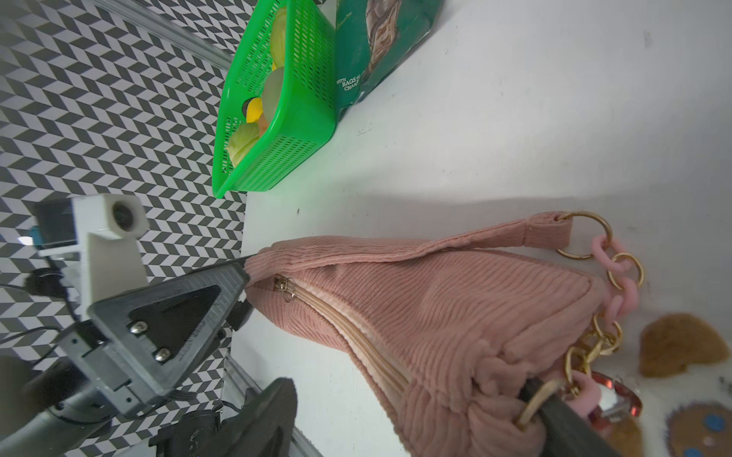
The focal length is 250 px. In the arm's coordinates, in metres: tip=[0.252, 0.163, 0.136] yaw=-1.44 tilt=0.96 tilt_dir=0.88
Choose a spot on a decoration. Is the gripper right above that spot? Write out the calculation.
Decoration: pixel (681, 345)
Going straight down, the gripper lands at: (510, 339)
Offset right in the picture ≈ 0.082 m
Offset up in the picture ≈ 0.007 m (measured parallel to the ground, though from here the point appears below the landing spot)
Picture right, in the arm's axes = (cos(yaw), sin(yaw)) = (cos(-1.44), sin(-1.44)) = (0.130, -0.991)
Picture up, in the arm's axes = (-sin(yaw), cos(yaw)) = (0.991, 0.130)
Move = offset right × picture right + offset up × picture up = 0.082 × (0.130, -0.991) + 0.007 × (0.991, 0.130) = (0.018, -0.080) m
New position = tip + move = (0.252, 0.163) + (0.018, -0.080) = (0.270, 0.083) m
Distance to move = √(0.018² + (-0.080)²) = 0.082 m
Lined up (within 0.02 m)? 0.082 ≥ 0.02, so no
